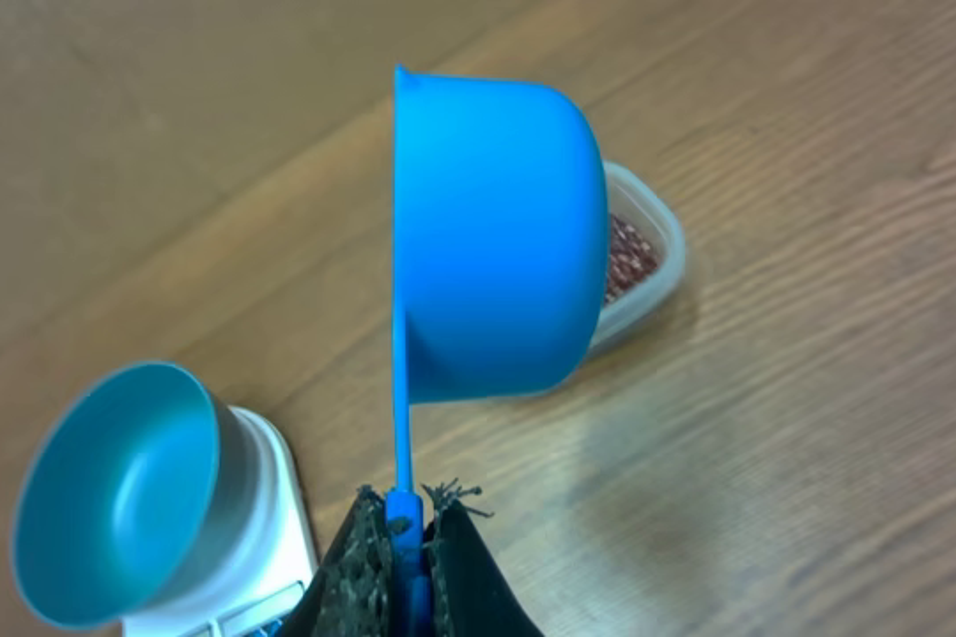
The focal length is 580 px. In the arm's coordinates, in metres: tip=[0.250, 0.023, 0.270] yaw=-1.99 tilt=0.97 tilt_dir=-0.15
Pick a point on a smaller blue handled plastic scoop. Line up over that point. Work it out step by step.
Smaller blue handled plastic scoop: at (498, 266)
Spot straight below the gripper: (604, 594)
Offset right in the picture ≈ 0.018 m (measured in the arm's xy plane; from this camera angle, the point appears left of the landing spot)
Offset up in the picture ≈ 0.040 m
Picture right, in the arm's axes = (cos(yaw), sin(yaw)) = (cos(-1.99), sin(-1.99)) = (-0.407, -0.913)
Picture up, in the arm's axes = (-sin(yaw), cos(yaw)) = (0.913, -0.407)
Move = offset right × picture right + offset up × picture up = 0.018 × (-0.407, -0.913) + 0.040 × (0.913, -0.407) = (0.029, -0.033) m
Target = tip + move = (0.250, 0.023) + (0.029, -0.033) = (0.279, -0.010) m
Distance to move = √(0.029² + (-0.033)²) = 0.044 m
Lined up already (within 0.02 m)? 0.044 ≥ 0.02, so no
